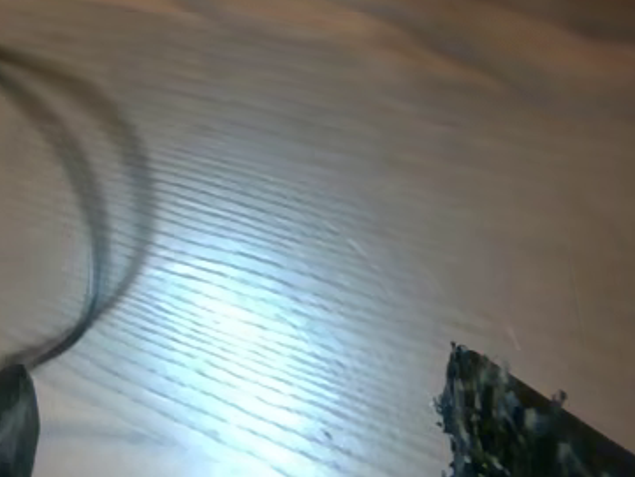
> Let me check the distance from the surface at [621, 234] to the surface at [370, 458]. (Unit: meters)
0.124 m
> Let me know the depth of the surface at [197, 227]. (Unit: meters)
0.224 m
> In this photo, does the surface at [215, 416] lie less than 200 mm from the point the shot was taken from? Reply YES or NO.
NO
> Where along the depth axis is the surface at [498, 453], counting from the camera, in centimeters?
8.1 cm
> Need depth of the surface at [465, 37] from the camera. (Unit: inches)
7.6 in
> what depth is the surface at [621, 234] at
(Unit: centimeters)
20.3 cm
